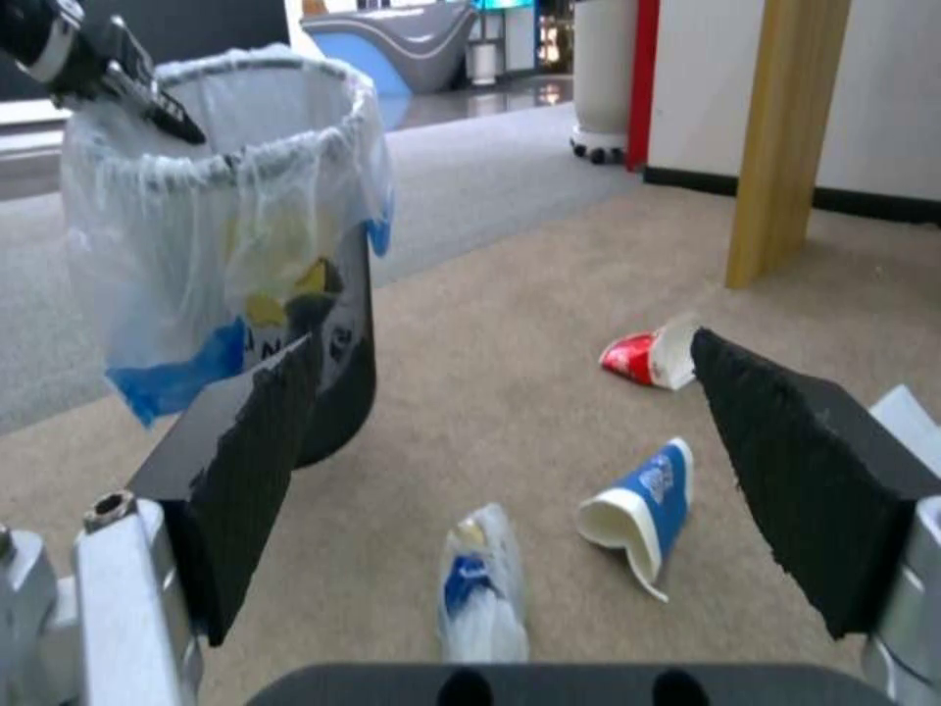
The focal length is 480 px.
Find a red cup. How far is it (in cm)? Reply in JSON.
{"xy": [646, 355], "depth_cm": 66.9}
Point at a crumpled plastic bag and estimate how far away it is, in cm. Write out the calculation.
Position in the image: (485, 587)
Endpoints: (439, 588), (523, 581)
Size in pixels = √((523 - 439)² + (588 - 581)²) = 84 px
Physical size ≈ 6.9 cm
Distance = focal length × physical size / size in pixels = 480 × 6.9 / 84 = 39.4 cm
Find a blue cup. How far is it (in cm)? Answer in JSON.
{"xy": [642, 500], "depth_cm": 42.6}
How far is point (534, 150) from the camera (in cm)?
231.4
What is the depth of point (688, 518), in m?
0.483
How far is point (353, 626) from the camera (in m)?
0.418
